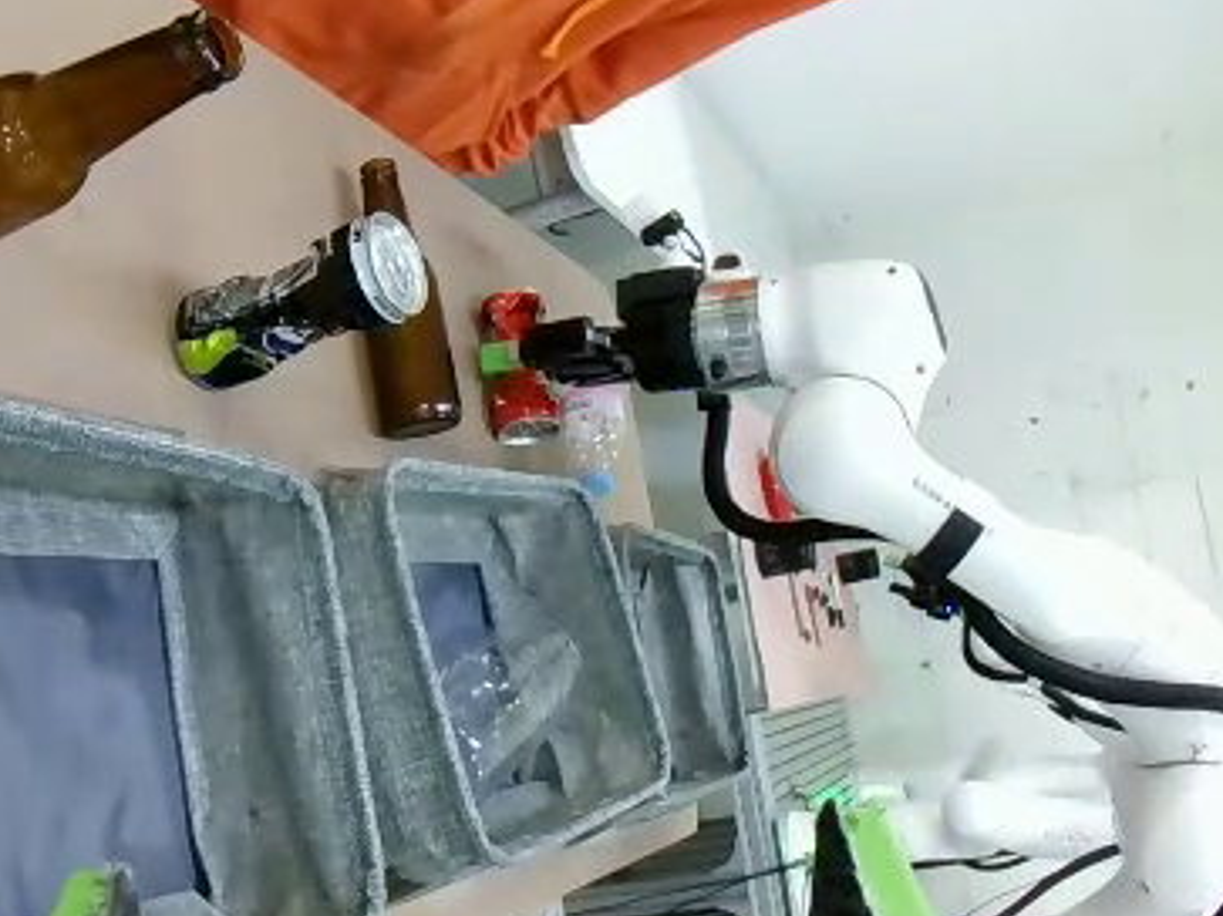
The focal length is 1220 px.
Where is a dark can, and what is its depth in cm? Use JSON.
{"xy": [365, 274], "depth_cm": 56.7}
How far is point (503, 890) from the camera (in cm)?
82.6
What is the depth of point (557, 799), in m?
0.84
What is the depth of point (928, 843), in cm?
200.7
